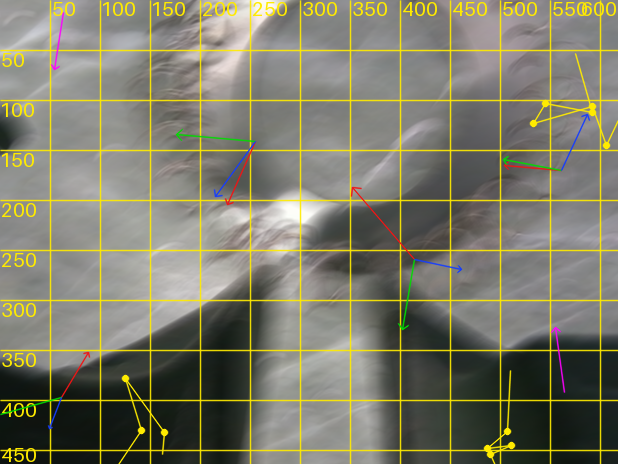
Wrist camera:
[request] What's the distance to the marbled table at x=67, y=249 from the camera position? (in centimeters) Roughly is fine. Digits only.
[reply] 20
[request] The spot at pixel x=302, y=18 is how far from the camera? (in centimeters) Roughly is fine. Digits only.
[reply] 17
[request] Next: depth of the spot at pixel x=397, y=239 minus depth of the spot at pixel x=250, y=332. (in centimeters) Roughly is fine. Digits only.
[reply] 7
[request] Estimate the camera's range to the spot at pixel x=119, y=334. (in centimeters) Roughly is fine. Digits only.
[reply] 20
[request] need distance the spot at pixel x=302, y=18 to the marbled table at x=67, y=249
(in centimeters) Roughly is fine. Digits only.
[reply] 14
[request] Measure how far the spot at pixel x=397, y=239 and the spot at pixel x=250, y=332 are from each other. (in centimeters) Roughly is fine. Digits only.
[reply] 9
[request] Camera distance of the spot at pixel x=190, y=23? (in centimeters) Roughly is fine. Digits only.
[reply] 18
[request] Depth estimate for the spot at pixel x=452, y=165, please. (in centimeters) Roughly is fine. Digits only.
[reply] 17
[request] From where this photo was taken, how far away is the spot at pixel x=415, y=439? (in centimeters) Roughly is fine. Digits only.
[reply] 7
